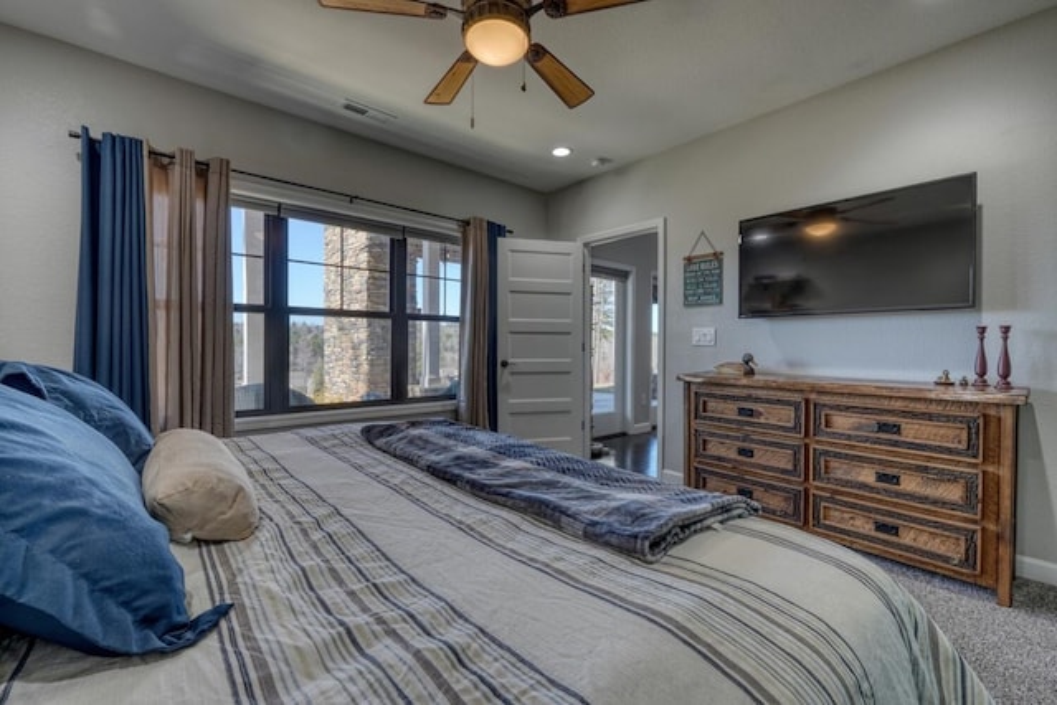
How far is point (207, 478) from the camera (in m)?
0.995
